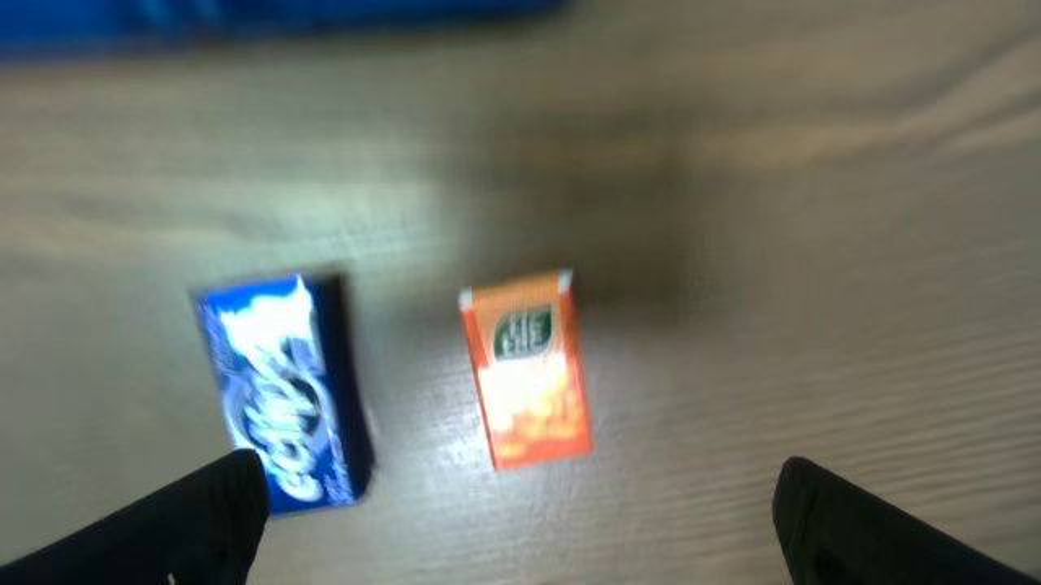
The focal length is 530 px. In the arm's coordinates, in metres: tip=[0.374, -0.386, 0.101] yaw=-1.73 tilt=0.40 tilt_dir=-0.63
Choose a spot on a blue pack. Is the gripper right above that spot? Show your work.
Blue pack: pixel (272, 322)
Going straight down, the gripper lands at: (477, 369)
Offset right in the picture ≈ -0.069 m
Offset up in the picture ≈ 0.017 m
Picture right, in the arm's axes = (cos(yaw), sin(yaw)) = (cos(-1.73), sin(-1.73)) = (-0.159, -0.987)
Picture up, in the arm's axes = (-sin(yaw), cos(yaw)) = (0.987, -0.159)
Move = offset right · picture right + offset up · picture up = -0.069 · (-0.159, -0.987) + 0.017 · (0.987, -0.159) = (0.028, 0.065) m
Goal = tip + move = (0.374, -0.386) + (0.028, 0.065) = (0.402, -0.321) m
Distance to move = √(0.028² + 0.065²) = 0.071 m
Lined up (within 0.02 m)? 0.071 ≥ 0.02, so no
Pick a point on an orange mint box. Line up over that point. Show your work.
Orange mint box: pixel (518, 314)
Going straight down, the gripper lands at: (477, 369)
Offset right in the picture ≈ 0.014 m
Offset up in the picture ≈ 0.019 m
Picture right, in the arm's axes = (cos(yaw), sin(yaw)) = (cos(-1.73), sin(-1.73)) = (-0.159, -0.987)
Picture up, in the arm's axes = (-sin(yaw), cos(yaw)) = (0.987, -0.159)
Move = offset right · picture right + offset up · picture up = 0.014 · (-0.159, -0.987) + 0.019 · (0.987, -0.159) = (0.017, -0.017) m
Goal = tip + move = (0.374, -0.386) + (0.017, -0.017) = (0.391, -0.403) m
Distance to move = √(0.017² + (-0.017)²) = 0.024 m
Lined up before moving (within 0.02 m)? 0.024 ≥ 0.02, so no
